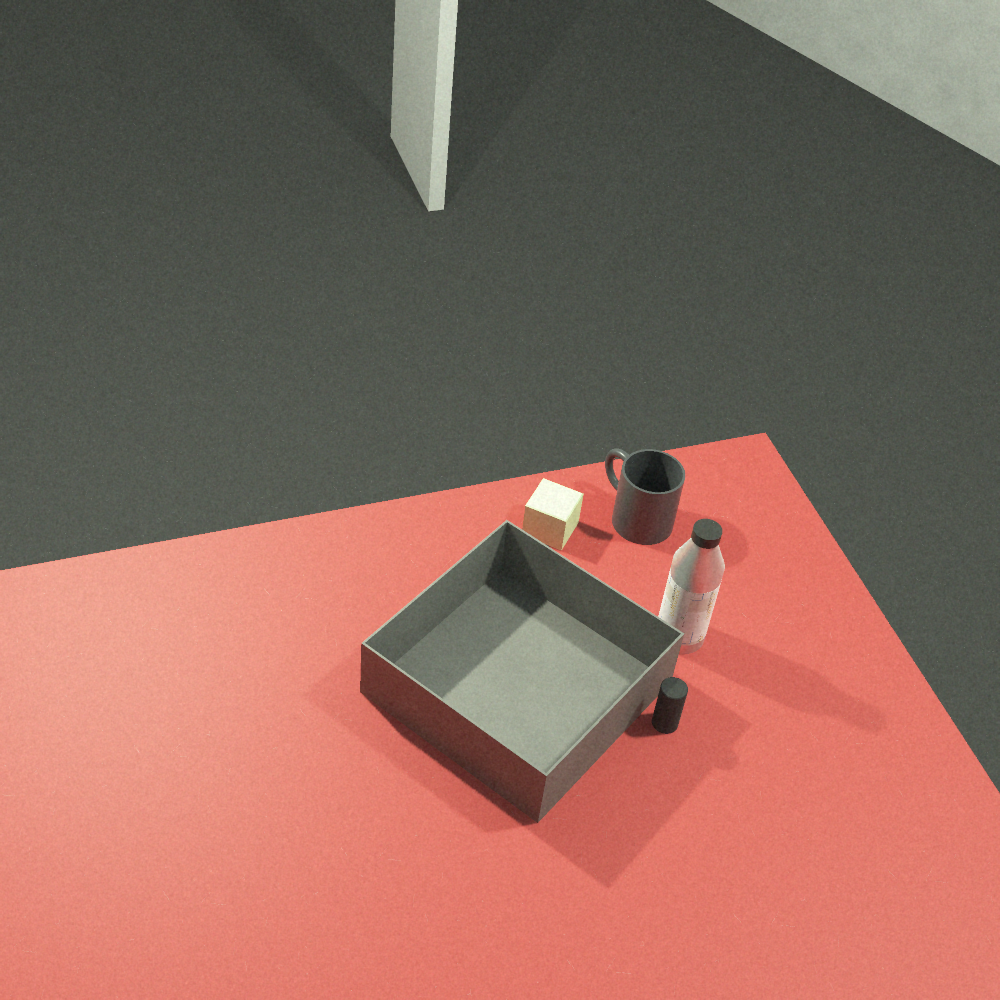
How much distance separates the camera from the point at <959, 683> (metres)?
2.58

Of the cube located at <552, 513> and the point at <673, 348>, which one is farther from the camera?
point at <673, 348>

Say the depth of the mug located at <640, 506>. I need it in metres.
1.68

